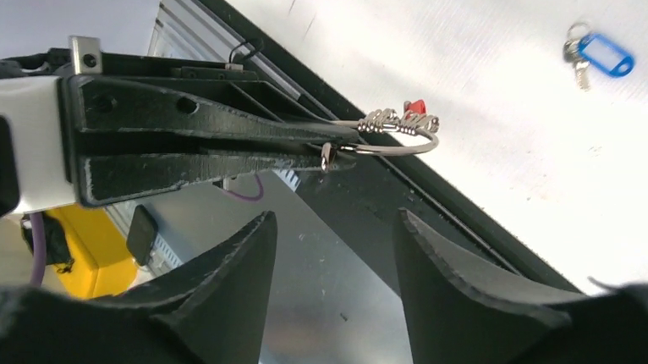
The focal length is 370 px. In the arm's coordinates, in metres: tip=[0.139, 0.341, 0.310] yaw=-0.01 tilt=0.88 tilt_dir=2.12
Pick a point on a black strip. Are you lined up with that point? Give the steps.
Black strip: pixel (452, 202)
Spot straight below the gripper: (484, 148)
Gap right in the image: about -0.033 m
Gap up in the image: about -0.065 m
Image right, in the arm's axes = (cos(yaw), sin(yaw)) = (cos(-0.01), sin(-0.01)) = (1.000, -0.010)
Image up, in the arm's axes = (-sin(yaw), cos(yaw)) = (0.010, 1.000)
Move = gap right * image right + gap up * image up = -0.033 * (1.000, -0.010) + (-0.065) * (0.010, 1.000) = (-0.034, -0.065) m
New position = tip + move = (0.139, 0.341) + (-0.034, -0.065) = (0.105, 0.276) m
Length of the move = sqrt((-0.034)^2 + (-0.065)^2) = 0.073 m
Lined up (within 0.02 m)? 0.073 >= 0.02, so no
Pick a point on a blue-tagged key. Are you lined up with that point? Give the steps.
Blue-tagged key: pixel (606, 56)
Spot straight below the gripper: (484, 148)
Gap right in the image: about 0.099 m
Gap up in the image: about 0.088 m
Image right, in the arm's axes = (cos(yaw), sin(yaw)) = (cos(-0.01), sin(-0.01)) = (1.000, -0.010)
Image up, in the arm's axes = (-sin(yaw), cos(yaw)) = (0.010, 1.000)
Move = gap right * image right + gap up * image up = 0.099 * (1.000, -0.010) + 0.088 * (0.010, 1.000) = (0.100, 0.087) m
New position = tip + move = (0.139, 0.341) + (0.100, 0.087) = (0.239, 0.428) m
Length of the move = sqrt(0.100^2 + 0.087^2) = 0.133 m
Lined up (within 0.02 m)? 0.133 >= 0.02, so no
